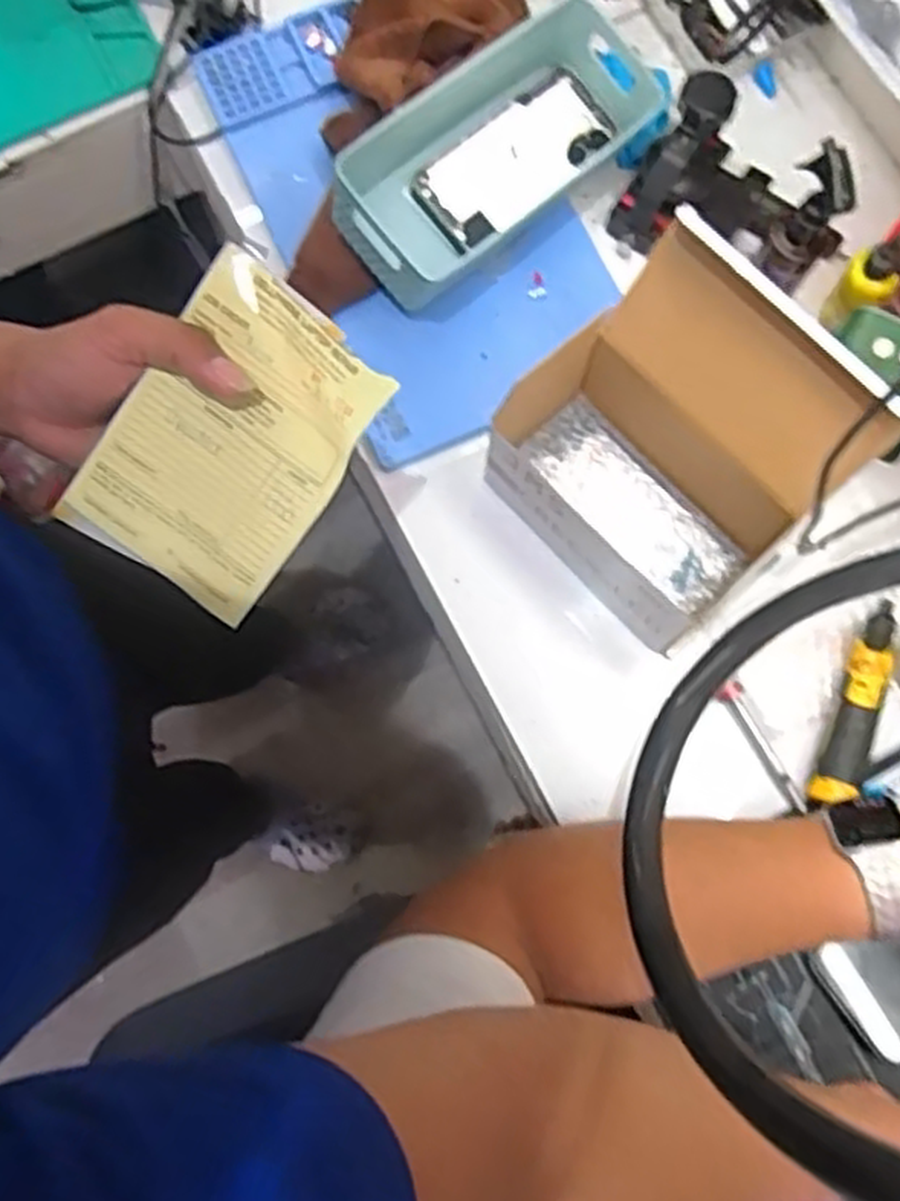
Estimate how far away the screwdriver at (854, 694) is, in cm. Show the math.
Edges: (889, 601), (823, 806)
Actual span across the line of sight ≈ 14.5 cm
Span in the image = √((889 - 823)² + (806 - 601)²) = 215 px
Focal length ≈ 910 px
Distance from the camera = focal length × actual span / span in the image = 910 × 14.5 / 215 = 61.4 cm
